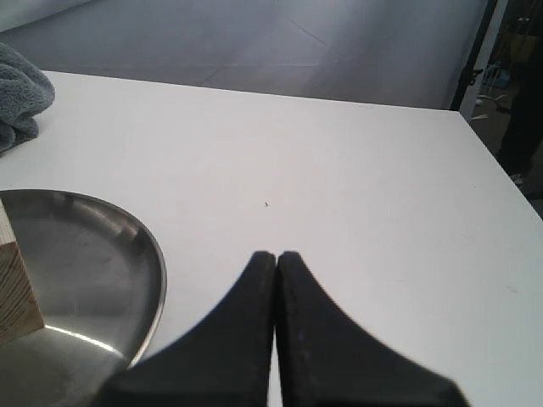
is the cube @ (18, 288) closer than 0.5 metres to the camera yes
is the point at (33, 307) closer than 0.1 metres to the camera no
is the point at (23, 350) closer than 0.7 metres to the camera yes
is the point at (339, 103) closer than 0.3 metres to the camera no
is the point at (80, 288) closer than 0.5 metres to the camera yes
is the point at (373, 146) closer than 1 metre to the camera yes
